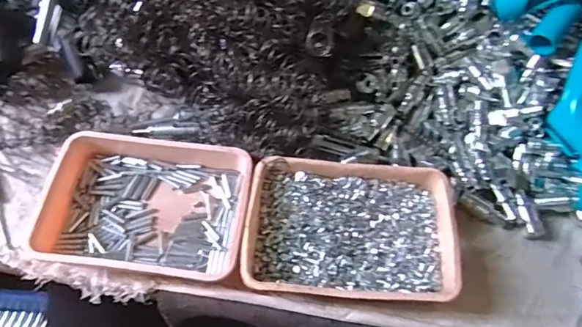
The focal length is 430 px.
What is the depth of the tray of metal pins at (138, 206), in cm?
43.8
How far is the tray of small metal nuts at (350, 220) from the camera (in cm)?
43.0
